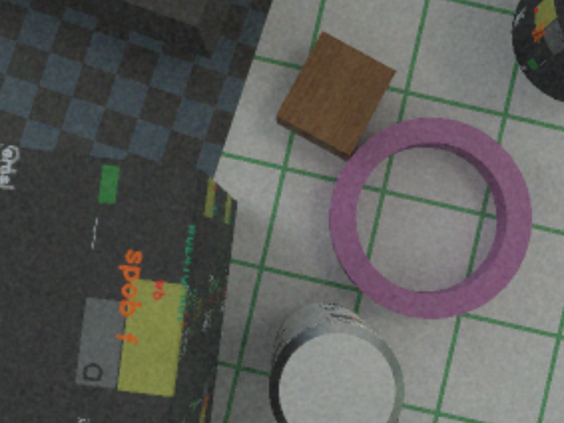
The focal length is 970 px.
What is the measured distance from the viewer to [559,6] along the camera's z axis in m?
0.421

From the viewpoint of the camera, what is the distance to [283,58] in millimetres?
512

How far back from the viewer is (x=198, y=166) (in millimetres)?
509

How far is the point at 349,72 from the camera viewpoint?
478 millimetres
